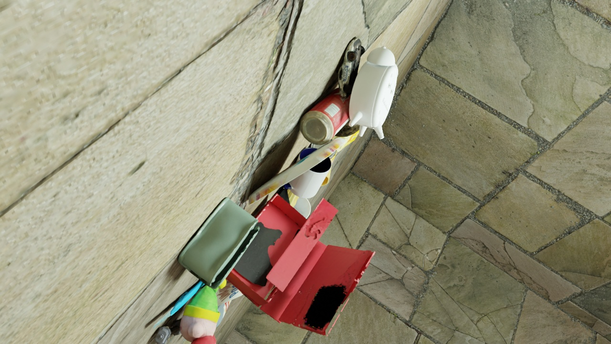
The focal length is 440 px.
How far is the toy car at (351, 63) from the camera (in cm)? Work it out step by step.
Edge pixels: (359, 38), (340, 95)
True size ≈ 11.2 cm
Apparent size = √((359 − 340)² + (95 − 38)²) = 60 px
Depth = focal length × true size / apparent size = 440 × 11.2 / 60 = 82.1 cm
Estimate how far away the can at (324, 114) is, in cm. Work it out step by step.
Edge pixels: (347, 97), (306, 139)
True size ≈ 11.5 cm
Apparent size = √((347 − 306)² + (139 − 97)²) = 59 px
Depth = focal length × true size / apparent size = 440 × 11.5 / 59 = 85.8 cm
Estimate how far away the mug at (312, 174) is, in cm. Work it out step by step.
Edge pixels: (319, 149), (298, 196)
True size ≈ 12.3 cm
Apparent size = √((319 − 298)² + (196 − 149)²) = 51 px
Depth = focal length × true size / apparent size = 440 × 12.3 / 51 = 106.1 cm
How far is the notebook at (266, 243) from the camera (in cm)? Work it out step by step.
Edge pixels: (287, 196), (247, 297)
True size ≈ 26.0 cm
Apparent size = √((287 − 247)² + (297 − 196)²) = 109 px
Depth = focal length × true size / apparent size = 440 × 26.0 / 109 = 105.0 cm
